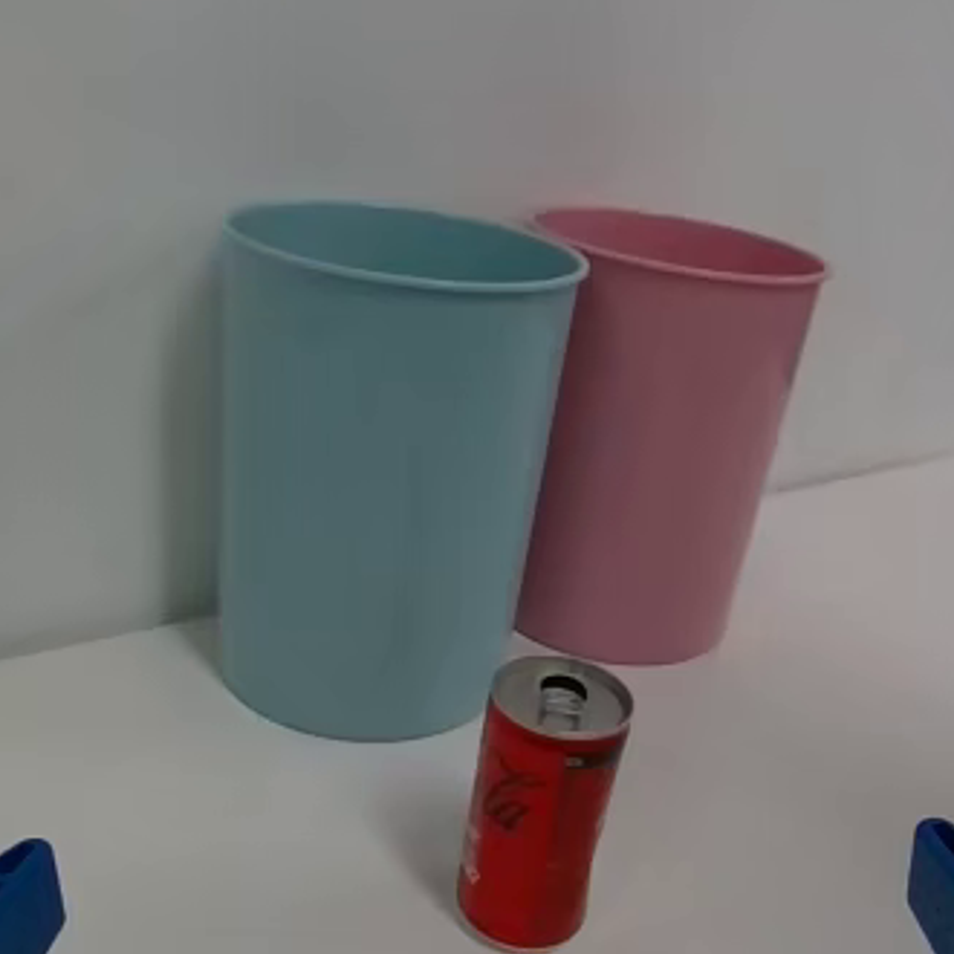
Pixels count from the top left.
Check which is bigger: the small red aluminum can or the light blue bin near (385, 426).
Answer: light blue bin
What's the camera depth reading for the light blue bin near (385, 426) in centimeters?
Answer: 47.1
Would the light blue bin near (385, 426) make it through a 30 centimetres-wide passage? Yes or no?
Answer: yes
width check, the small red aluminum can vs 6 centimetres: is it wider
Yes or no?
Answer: no
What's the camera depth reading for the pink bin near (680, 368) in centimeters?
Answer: 55.9
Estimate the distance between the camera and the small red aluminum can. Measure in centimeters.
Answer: 38.7
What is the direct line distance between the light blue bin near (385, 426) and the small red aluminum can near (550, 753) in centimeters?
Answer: 15.9
